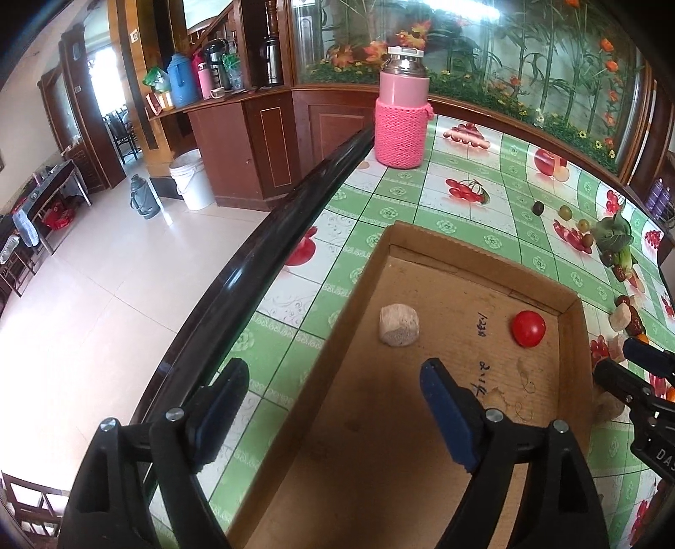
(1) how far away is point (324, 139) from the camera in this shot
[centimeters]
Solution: 115.7 centimetres
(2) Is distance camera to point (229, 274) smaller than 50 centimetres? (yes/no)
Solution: Yes
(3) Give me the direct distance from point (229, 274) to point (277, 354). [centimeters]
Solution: 9.9 centimetres
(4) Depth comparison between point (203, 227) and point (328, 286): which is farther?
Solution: Point (203, 227)
